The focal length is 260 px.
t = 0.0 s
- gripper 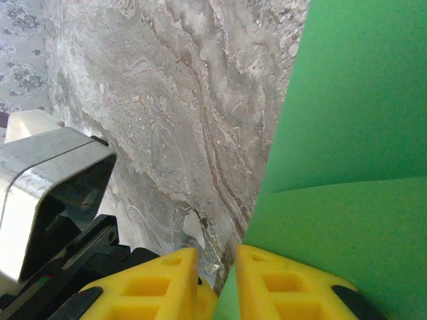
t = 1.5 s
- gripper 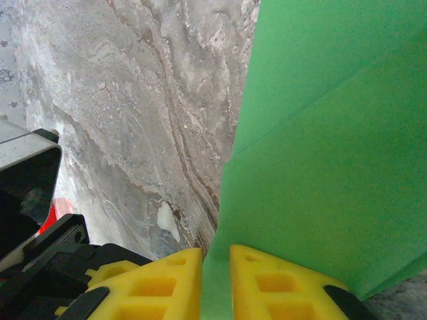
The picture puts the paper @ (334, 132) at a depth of 2 in.
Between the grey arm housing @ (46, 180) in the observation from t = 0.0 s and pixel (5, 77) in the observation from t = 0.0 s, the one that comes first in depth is the grey arm housing @ (46, 180) in the observation from t = 0.0 s.
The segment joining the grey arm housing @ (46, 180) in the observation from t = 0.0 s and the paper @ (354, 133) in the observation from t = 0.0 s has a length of 3 in.
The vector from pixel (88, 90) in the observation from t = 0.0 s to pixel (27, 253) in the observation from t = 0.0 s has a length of 10 in.
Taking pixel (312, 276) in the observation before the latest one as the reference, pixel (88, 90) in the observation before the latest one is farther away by 9 in.
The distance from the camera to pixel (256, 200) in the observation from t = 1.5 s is 3 in.
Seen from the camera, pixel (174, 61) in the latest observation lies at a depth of 4 in.
